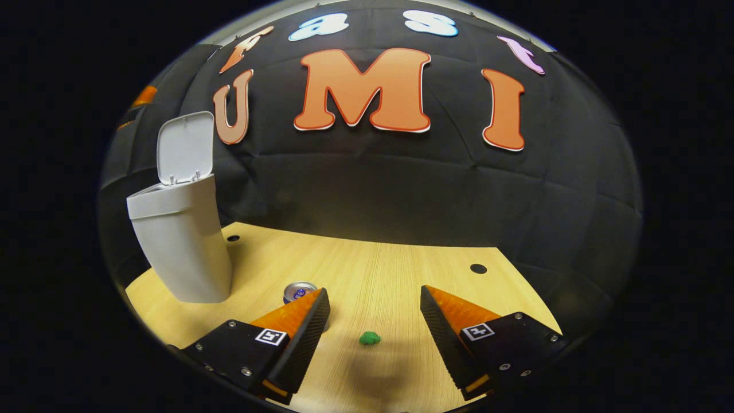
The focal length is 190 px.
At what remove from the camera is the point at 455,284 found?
0.384 metres

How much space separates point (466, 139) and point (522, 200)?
316mm

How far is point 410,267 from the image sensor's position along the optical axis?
461mm

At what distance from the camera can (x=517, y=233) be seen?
51.0 cm

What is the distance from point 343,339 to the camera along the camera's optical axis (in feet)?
0.768

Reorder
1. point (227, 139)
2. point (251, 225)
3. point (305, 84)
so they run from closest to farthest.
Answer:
1. point (305, 84)
2. point (227, 139)
3. point (251, 225)

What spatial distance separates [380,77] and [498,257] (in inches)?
28.35

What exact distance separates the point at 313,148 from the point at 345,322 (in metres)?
0.481

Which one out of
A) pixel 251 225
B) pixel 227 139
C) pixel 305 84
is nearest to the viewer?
pixel 305 84

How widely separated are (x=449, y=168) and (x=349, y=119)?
30.7cm

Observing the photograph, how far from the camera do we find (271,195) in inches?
21.76

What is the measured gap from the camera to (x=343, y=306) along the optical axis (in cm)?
31.6

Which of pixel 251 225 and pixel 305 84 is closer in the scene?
pixel 305 84

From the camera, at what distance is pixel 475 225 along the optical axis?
1.714 ft

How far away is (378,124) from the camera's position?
418 mm

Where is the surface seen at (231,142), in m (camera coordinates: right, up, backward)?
(-0.472, 0.274, -0.465)

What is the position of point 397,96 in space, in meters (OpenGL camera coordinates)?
(0.077, 0.335, -0.376)

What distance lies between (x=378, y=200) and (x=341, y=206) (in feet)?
0.372

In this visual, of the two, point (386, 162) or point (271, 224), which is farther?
point (271, 224)

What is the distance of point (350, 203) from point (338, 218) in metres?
0.068

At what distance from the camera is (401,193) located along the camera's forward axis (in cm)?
50.3

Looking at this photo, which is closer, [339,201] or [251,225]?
[339,201]

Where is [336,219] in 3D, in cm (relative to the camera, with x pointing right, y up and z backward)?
(-9.7, -2.7, -56.7)
